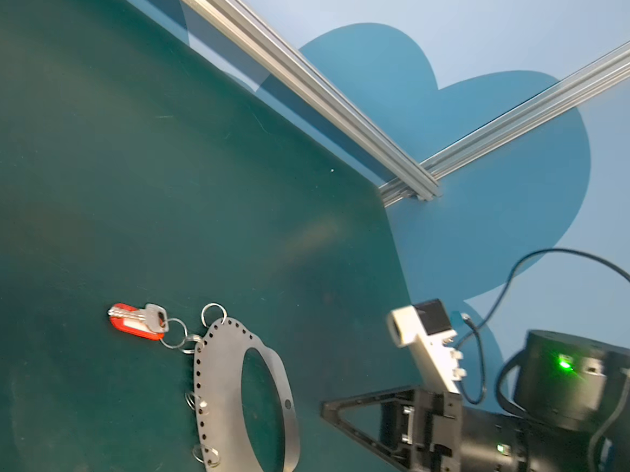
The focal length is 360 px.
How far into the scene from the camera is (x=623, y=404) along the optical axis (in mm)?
293

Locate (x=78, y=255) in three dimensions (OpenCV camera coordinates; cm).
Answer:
(-17.6, 1.2, 23.9)

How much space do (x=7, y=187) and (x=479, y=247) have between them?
736 mm

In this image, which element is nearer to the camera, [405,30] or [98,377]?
[98,377]

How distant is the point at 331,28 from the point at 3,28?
37.8 cm

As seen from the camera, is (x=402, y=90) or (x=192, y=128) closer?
(x=192, y=128)

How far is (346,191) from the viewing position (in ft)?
2.28

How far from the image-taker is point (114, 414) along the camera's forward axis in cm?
21.5

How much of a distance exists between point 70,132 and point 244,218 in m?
0.20

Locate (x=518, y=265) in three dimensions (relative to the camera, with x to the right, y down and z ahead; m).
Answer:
(0.324, 0.054, 0.714)

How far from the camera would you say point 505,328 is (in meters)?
0.70

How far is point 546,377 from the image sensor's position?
0.31 m

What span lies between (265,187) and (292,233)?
0.07 meters

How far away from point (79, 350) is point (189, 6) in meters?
0.39

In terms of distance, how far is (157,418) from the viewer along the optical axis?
240 millimetres

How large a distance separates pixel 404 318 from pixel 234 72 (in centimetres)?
37.9

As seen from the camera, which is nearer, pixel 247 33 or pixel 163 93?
pixel 163 93

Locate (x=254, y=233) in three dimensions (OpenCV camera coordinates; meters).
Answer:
(-0.074, 0.000, 0.427)

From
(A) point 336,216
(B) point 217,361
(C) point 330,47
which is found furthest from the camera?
(A) point 336,216

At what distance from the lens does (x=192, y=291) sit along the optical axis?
31.5 centimetres

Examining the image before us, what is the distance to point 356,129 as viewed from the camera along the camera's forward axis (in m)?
0.63

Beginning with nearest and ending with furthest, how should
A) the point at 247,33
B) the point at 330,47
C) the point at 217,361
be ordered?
the point at 217,361 < the point at 247,33 < the point at 330,47

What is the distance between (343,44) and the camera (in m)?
0.55
